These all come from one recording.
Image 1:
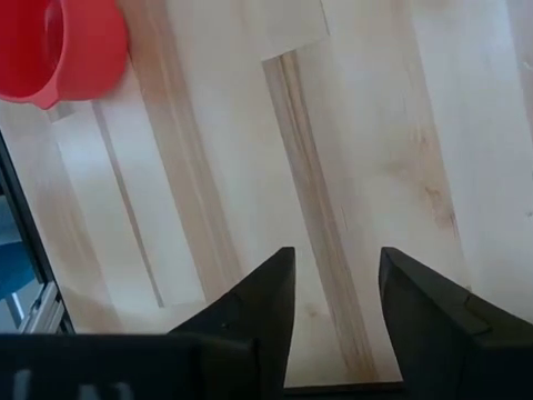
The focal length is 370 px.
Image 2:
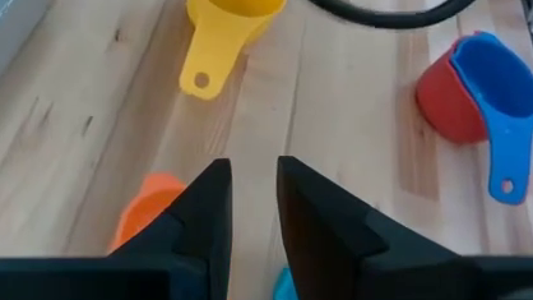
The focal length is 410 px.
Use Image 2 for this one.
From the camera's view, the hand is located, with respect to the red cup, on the left.
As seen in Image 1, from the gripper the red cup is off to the left.
